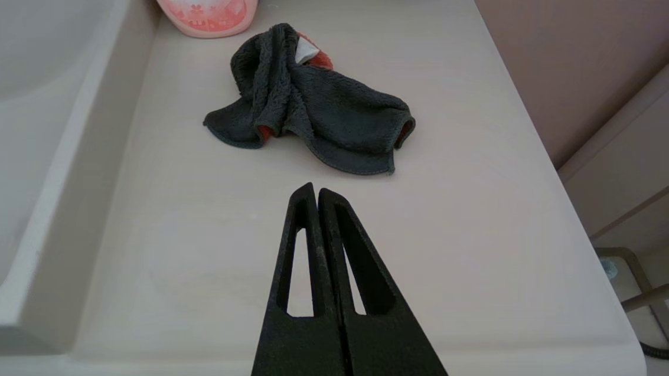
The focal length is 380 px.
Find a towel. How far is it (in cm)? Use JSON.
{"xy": [309, 103], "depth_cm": 32.1}
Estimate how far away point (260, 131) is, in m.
0.323
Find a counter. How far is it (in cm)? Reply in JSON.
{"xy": [197, 253], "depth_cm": 28.8}
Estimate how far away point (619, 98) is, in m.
0.585
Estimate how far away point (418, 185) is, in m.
0.316
